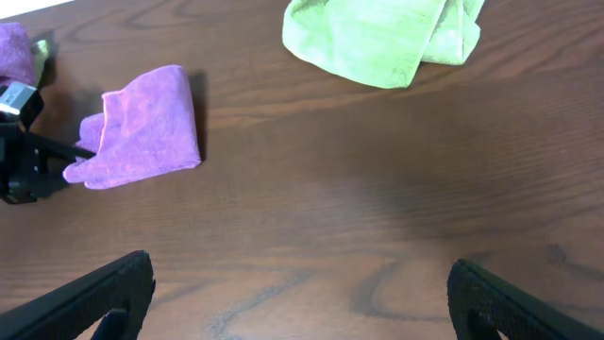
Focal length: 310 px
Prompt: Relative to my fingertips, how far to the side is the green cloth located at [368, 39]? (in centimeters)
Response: I'd say 8.0 centimeters to the right.

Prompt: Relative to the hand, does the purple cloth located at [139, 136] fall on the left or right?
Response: Hmm, left.

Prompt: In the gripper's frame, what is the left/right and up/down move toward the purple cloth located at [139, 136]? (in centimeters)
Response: The gripper should go 19.0 centimeters to the left and 4.3 centimeters down.

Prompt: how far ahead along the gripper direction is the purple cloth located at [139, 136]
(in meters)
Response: Roughly 0.269 meters ahead of the tips.

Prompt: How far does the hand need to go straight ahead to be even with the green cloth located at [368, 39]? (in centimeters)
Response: 32.0 centimeters along the approach axis.

